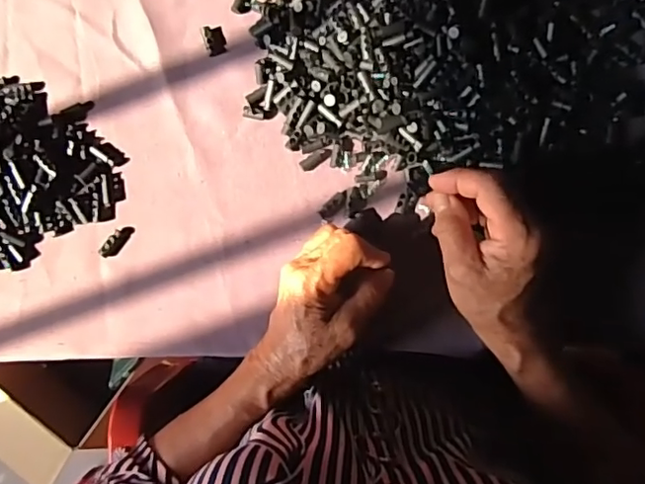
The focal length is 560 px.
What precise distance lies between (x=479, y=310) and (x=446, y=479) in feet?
0.374

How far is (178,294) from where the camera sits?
1.470ft

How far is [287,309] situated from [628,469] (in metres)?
0.249

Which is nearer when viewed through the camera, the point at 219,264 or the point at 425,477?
the point at 425,477

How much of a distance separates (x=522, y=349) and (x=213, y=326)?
0.225 m

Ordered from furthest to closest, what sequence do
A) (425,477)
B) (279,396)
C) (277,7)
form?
(277,7) > (279,396) > (425,477)

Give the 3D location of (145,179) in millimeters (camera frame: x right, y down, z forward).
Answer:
(-148, -52, 455)

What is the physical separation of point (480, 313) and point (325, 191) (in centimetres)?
15.1

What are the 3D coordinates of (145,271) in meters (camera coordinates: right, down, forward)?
(-0.145, 0.024, 0.448)

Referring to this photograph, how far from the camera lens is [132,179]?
45.4cm

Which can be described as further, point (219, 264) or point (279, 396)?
point (219, 264)

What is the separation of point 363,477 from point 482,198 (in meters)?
0.183

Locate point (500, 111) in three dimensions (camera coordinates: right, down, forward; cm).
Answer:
(13.2, -9.8, 43.2)

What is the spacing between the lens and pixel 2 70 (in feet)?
1.499

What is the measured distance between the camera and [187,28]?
1.512 ft

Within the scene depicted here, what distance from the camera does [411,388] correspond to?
44.1cm

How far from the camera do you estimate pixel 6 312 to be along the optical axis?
44.8 centimetres

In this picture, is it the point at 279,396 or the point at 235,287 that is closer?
the point at 279,396

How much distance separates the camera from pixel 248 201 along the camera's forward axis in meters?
0.454

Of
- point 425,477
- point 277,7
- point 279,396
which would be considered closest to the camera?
point 425,477

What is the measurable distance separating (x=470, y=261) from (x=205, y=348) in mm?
216

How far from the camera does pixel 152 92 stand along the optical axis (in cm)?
45.6

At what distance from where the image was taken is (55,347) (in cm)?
44.5
